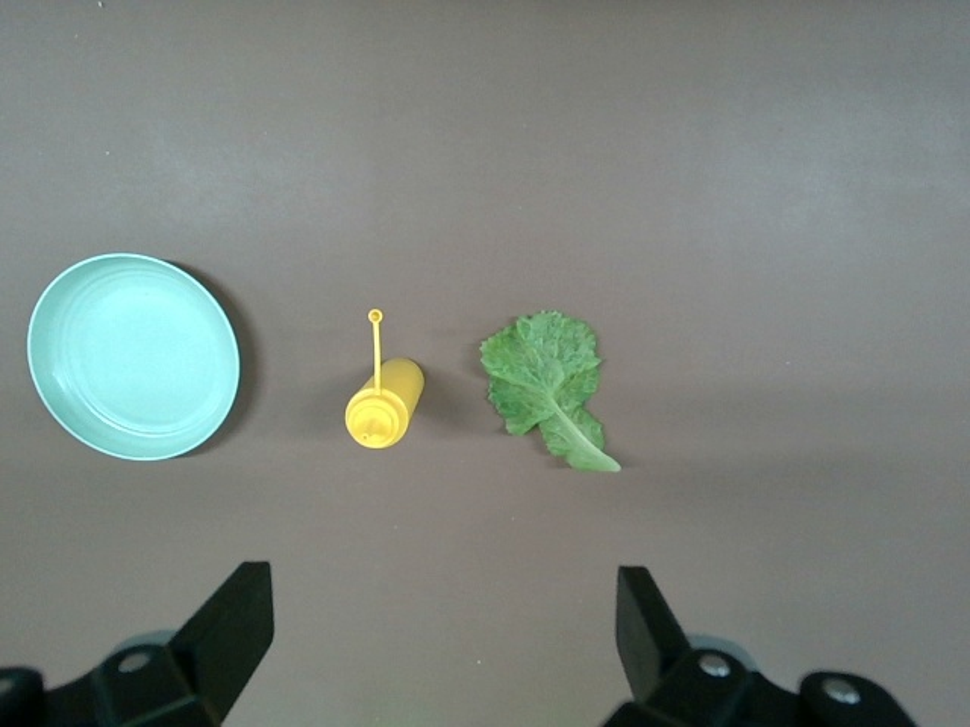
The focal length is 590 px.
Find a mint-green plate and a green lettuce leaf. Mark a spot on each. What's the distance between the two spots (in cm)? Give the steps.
Mint-green plate: pixel (132, 352), depth ≈ 56.7 cm
Green lettuce leaf: pixel (540, 362), depth ≈ 55.6 cm
Gap across the image ≈ 39.6 cm
Depth gap = 56.7 - 55.6 = 1.1 cm
Distance = √(gap across the image² + depth gap²) = √(39.6² + 1.1²) = 39.6 cm
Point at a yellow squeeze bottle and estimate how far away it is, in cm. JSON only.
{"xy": [379, 415], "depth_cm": 42.7}
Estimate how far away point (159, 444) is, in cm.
57.2
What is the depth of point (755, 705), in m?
0.099
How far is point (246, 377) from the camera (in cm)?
57.5
